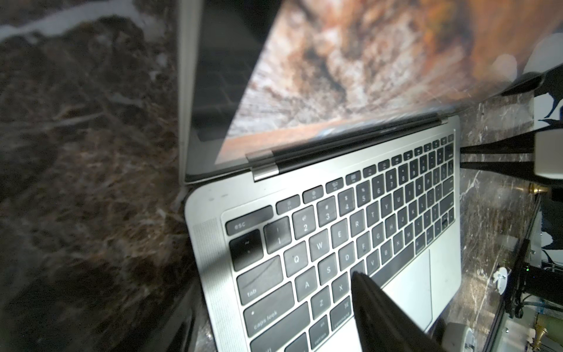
tell me up or down in the wrist image to point at the laptop
Answer: up
Along the gripper's pointing direction, would the keyboard seen at (364, 221) lie beyond a 100 mm advance? (yes/no)
Answer: No
Is the gripper going to be short of the laptop even after moving 20 mm in the direction it points? (yes/no)
Answer: Yes
Looking down from my wrist, is the keyboard seen at (364, 221) off to my left? (yes/no)
Answer: No
Estimate how far the laptop sits to the left or right of the gripper tips. Use millimetres. No need to be exact.
Answer: right: 31
